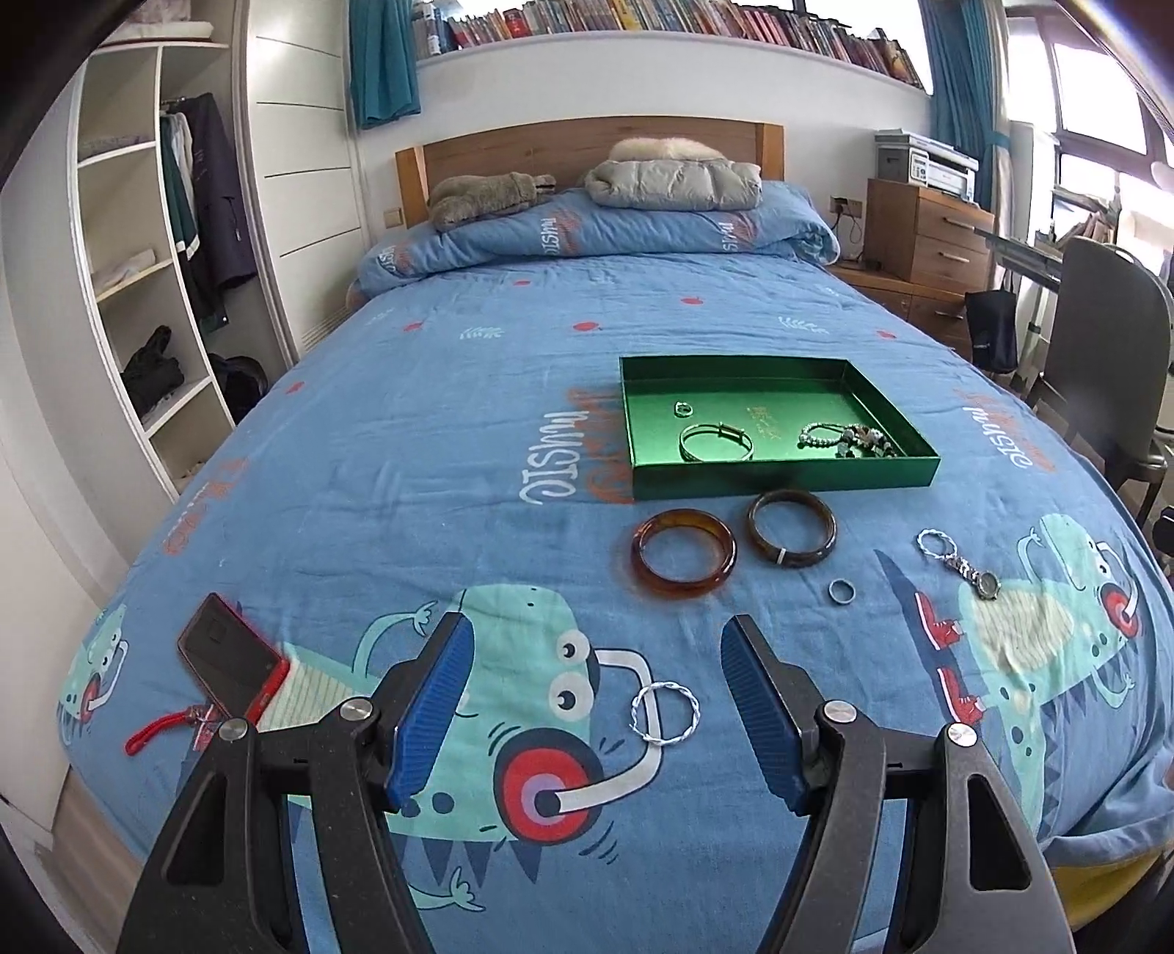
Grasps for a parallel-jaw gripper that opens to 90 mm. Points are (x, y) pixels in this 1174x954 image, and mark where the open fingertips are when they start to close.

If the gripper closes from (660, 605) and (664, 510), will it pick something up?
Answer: Yes

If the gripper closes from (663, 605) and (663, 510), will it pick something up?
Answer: Yes

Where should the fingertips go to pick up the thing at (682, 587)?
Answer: [[622, 548], [745, 558]]

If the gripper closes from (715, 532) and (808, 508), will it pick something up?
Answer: No

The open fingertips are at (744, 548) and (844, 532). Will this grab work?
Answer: Yes

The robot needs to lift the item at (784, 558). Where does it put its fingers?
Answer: [[737, 512], [845, 547]]

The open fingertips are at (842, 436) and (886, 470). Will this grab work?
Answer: No

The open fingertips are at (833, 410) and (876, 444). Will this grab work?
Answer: No

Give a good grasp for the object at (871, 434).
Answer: [[856, 428], [900, 459]]

